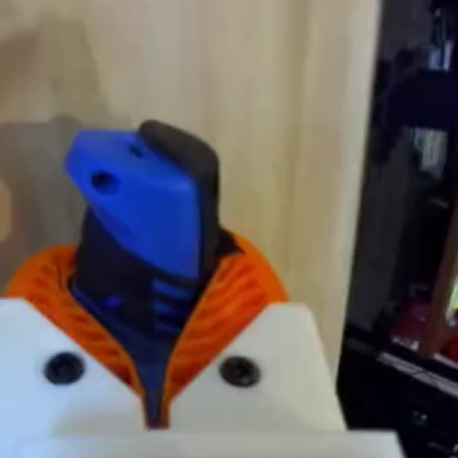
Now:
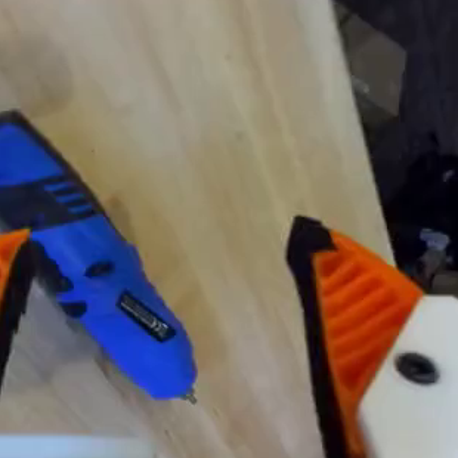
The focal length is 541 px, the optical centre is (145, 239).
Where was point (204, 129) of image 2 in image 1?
[229, 214]
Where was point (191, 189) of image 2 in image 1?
hidden
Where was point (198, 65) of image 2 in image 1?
[250, 142]
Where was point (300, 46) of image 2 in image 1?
[333, 168]
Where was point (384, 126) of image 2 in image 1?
hidden
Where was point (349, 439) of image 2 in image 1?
on the gripper
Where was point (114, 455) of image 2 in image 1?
on the gripper
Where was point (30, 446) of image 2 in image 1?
on the gripper
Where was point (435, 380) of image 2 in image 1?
on the gripper
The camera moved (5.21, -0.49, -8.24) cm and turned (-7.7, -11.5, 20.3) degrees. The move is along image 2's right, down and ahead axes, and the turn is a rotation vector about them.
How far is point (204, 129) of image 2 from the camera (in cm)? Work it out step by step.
In image 1: (229, 214)
Lens distortion: small
Corrected for the turn = (229, 214) rotated by (7.7, 11.5, -20.3) degrees = (317, 89)
Disparity in x = 317 − 204 = 113 px
Pixels from centre = 317 − 145 = 172 px
Depth = (focal length × move right − pixels from centre × move ahead) ÷ disparity = (541 × 5.21 − 172 × (-8.24)) ÷ 113 = (2818.61 − (-1417.28)) ÷ 113 = 4235.89 ÷ 113 = 37.5 cm
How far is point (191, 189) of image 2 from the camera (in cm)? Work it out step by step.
In image 1: hidden, so can't triangulate
Estimated depth ≈ 37.1 cm
